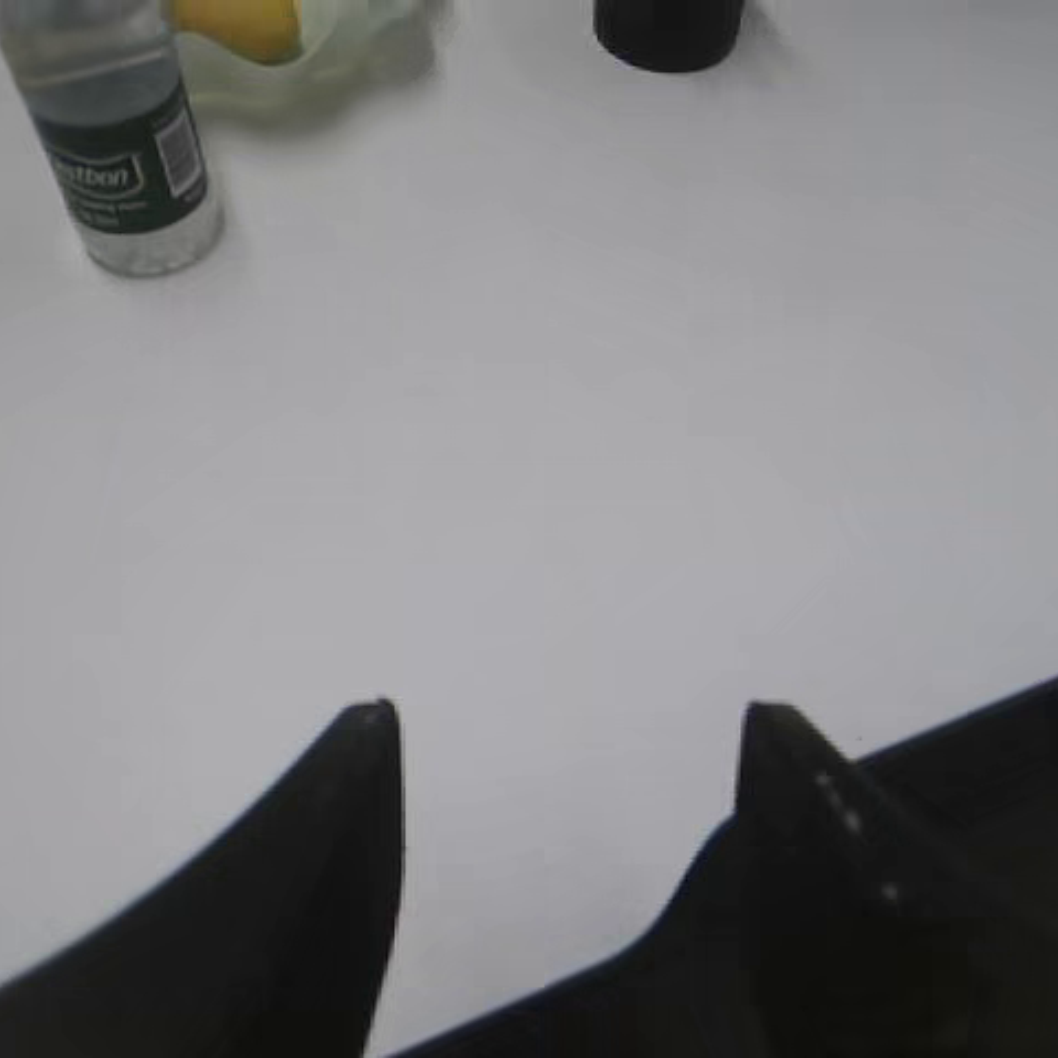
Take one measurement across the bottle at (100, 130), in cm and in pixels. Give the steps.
True span ~ 5.4 cm
Opposite edges: (44, 145), (187, 108)
Span in the image = sqrt((187 - 44)**2 + (145 - 108)**2) = 148 px
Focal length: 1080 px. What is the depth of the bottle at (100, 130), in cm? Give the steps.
Distance = focal length * true span / span in the image = 1080 * 5.4 / 148 = 39.4 cm
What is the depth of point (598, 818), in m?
0.34
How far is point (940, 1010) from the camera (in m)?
0.07
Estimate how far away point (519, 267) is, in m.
0.48
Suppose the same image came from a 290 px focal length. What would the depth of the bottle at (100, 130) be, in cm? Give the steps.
Distance = focal length * true span / span in the image = 290 * 5.4 / 148 = 10.6 cm
